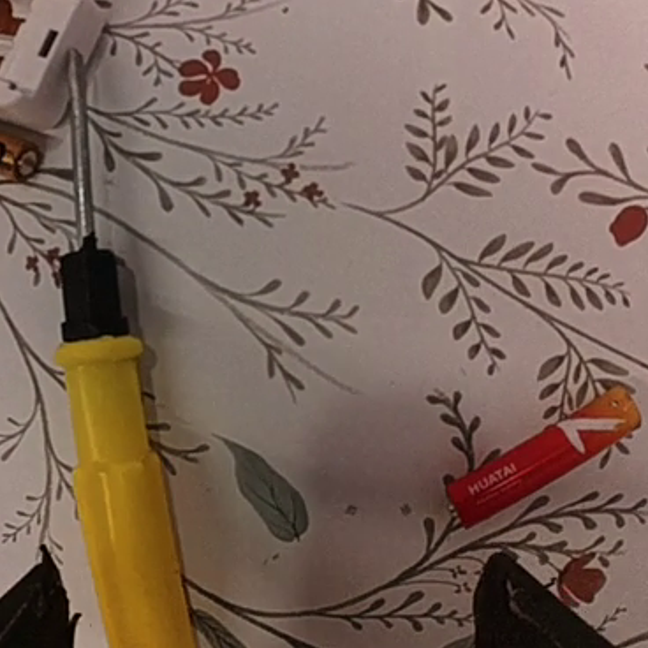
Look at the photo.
Question: Someone behind the camera has a finger on the red-orange battery located at (544, 456). Should I tell them to slide it right or left to reach the yellow-handled screwdriver located at (117, 527)?
(1) right
(2) left
Answer: (2) left

Question: If an object sitting exactly at the photo's centre swapped places with the yellow-handled screwdriver located at (117, 527), which way would the yellow-handled screwdriver located at (117, 527) move, right or left?
(1) right
(2) left
Answer: (1) right

Question: Which way should the wrist camera pan, right or left, to bring the red-orange battery located at (544, 456) to the middle of the image?
(1) right
(2) left
Answer: (1) right

